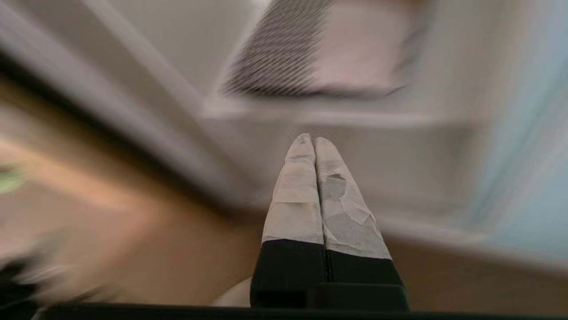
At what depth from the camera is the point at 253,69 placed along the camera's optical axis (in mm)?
683

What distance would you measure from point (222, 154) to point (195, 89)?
0.761 feet

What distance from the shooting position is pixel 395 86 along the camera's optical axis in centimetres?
56.8

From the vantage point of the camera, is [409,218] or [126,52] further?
[409,218]

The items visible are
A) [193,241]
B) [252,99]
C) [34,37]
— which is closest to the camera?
[34,37]

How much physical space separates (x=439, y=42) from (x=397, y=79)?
0.151m

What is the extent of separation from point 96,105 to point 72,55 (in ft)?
0.362

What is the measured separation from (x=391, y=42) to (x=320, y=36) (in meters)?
0.152

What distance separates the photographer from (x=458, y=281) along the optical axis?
84.9 centimetres

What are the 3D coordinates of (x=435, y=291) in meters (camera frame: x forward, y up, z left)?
(0.838, -0.385, -0.446)

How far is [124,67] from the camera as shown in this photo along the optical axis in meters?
0.614

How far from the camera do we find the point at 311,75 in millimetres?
606

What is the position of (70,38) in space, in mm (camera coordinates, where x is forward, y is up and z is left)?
(525, 225, 394)

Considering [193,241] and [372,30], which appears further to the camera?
[193,241]

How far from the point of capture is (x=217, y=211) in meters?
1.104

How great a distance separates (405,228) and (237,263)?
61.7 cm

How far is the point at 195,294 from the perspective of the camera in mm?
1070

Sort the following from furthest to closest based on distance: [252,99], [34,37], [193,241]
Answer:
[193,241] > [252,99] > [34,37]

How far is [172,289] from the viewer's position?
111.7cm

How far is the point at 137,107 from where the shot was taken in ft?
2.178

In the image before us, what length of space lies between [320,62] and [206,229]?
2.869ft

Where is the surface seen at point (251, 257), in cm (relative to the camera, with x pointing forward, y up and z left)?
(106.1, -35.8, 12.3)

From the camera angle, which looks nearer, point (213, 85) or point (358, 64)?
point (358, 64)
